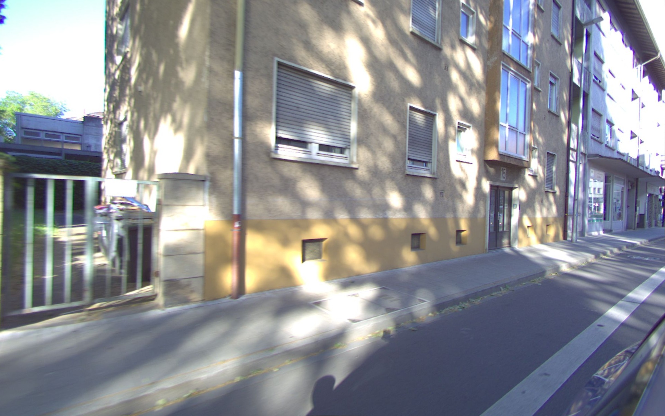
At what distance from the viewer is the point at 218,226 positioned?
15.6 feet

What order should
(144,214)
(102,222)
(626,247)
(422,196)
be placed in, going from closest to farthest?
(102,222) → (144,214) → (422,196) → (626,247)

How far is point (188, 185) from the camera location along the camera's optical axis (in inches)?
177

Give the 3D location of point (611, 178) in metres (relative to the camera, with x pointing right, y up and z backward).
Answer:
(17.26, 1.52, -20.94)

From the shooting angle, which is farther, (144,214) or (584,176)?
(584,176)

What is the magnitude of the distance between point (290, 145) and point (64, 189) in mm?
19126

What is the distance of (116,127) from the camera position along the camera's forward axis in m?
10.3

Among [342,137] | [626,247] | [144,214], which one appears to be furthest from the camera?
[626,247]

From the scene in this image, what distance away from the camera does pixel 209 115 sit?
15.2ft

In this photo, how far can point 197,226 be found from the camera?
4554 mm

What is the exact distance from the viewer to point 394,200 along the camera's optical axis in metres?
7.21

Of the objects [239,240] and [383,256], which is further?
[383,256]

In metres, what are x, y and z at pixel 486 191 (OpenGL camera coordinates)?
(4.54, 0.34, -9.84)

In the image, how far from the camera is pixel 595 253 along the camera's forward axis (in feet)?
34.3

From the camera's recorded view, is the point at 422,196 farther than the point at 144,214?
Yes

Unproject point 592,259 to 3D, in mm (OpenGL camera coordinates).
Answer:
(7764, -1563, -10095)

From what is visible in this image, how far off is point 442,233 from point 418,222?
101 cm

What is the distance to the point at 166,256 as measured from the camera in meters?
4.25

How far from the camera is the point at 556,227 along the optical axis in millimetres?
13785

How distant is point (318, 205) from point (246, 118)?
5.96 ft

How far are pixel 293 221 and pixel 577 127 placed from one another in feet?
50.4

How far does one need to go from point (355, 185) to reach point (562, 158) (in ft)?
39.4

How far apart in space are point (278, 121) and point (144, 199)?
225cm
